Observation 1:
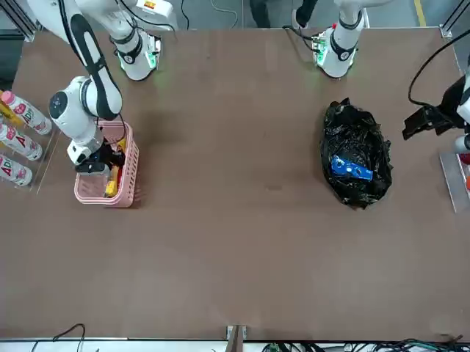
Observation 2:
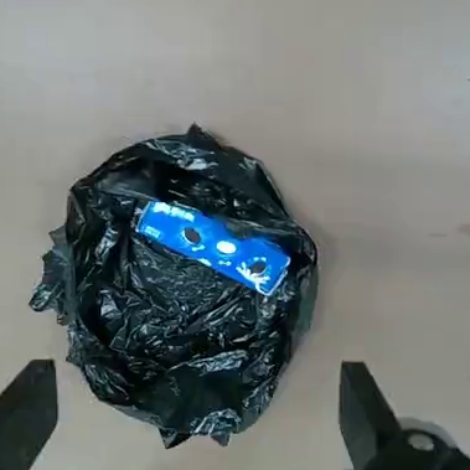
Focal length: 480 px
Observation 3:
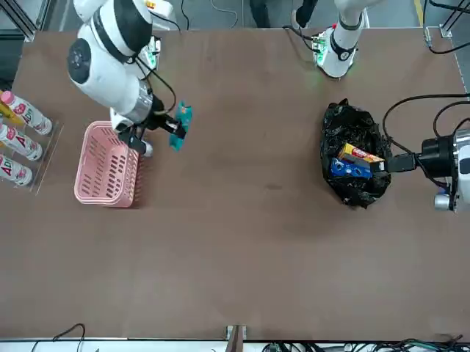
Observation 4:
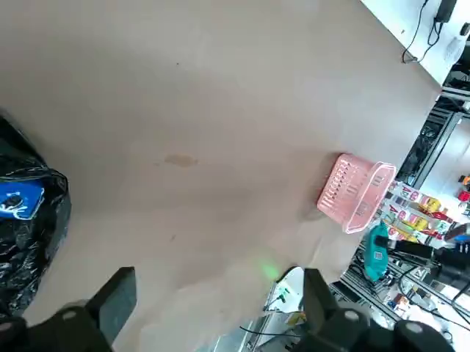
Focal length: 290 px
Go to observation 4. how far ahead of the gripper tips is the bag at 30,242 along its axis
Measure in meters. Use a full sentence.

Measured along the approach axis, the fingertips are short of the bag at 30,242 by 0.284 m.

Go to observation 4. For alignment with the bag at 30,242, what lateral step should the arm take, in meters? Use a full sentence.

The lateral shift required before the jaws line up with the bag at 30,242 is 0.328 m to the left.

